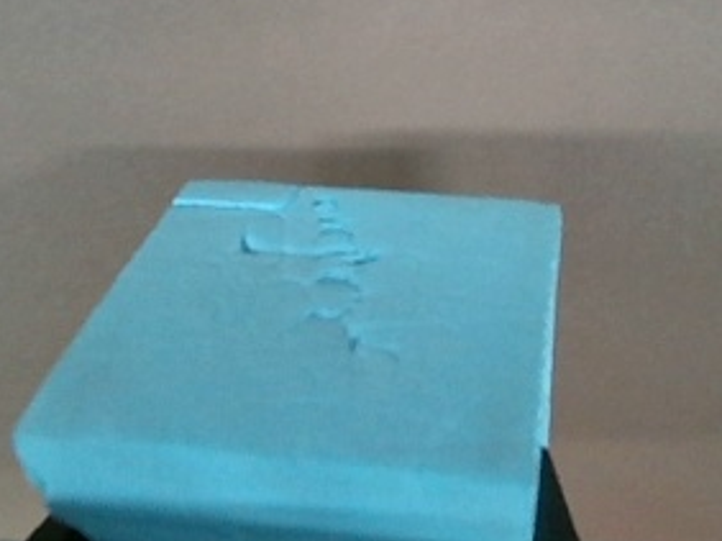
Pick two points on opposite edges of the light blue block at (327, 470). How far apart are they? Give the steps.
True size ≈ 6.0 cm
Opposite edges: (15, 450), (536, 485)
Apparent size = sqrt((536 - 15)^2 + (485 - 450)^2) = 522 px
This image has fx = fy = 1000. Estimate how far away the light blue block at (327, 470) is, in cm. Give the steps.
Depth = focal length * true size / apparent size = 1000 * 6.0 / 522 = 11.5 cm
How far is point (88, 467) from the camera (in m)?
0.115
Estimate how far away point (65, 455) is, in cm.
11.4
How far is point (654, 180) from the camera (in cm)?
20.7
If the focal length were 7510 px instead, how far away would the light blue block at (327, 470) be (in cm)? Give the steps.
Depth = focal length * true size / apparent size = 7510 * 6.0 / 522 = 86.3 cm
